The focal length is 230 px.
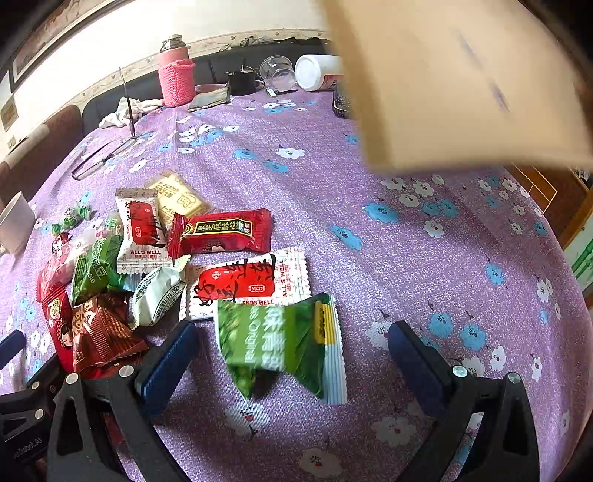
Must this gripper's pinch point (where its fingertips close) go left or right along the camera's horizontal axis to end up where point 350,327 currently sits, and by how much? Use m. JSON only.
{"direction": "right", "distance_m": 0.028}

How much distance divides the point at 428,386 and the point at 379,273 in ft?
0.26

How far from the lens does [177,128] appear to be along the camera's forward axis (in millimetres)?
272

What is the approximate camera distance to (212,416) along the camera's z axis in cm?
8.4

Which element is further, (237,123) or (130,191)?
(237,123)

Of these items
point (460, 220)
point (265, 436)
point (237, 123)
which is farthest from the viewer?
point (237, 123)

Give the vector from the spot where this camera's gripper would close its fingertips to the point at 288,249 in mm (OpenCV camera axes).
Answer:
(-4, -40, 2)

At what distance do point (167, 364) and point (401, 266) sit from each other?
13.9 centimetres

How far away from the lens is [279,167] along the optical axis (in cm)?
19.4

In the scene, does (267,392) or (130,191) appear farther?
(130,191)

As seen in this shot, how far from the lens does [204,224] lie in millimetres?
136

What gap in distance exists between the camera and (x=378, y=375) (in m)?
0.10

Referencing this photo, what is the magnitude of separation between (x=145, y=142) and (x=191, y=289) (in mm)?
301

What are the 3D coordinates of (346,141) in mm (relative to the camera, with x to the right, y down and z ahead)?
(61, -130, 232)

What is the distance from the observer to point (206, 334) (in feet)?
0.36

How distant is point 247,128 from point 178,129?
116mm

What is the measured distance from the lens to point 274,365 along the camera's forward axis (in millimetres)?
73

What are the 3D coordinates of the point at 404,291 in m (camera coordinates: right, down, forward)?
(0.067, 0.021, 0.124)

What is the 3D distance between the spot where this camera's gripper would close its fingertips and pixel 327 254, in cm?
4.3

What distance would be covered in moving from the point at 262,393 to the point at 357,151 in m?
0.23

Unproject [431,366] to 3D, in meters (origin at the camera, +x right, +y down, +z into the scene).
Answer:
(0.051, 0.041, 0.065)

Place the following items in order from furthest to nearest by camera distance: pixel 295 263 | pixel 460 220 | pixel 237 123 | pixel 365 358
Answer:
1. pixel 237 123
2. pixel 460 220
3. pixel 295 263
4. pixel 365 358

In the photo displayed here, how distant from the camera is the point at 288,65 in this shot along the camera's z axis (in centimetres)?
36.6

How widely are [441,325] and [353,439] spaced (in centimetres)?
8.1

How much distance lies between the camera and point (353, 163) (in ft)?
0.67

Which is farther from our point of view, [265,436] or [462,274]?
[462,274]

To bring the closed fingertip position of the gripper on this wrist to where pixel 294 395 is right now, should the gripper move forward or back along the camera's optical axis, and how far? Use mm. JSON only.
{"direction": "back", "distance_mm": 37}
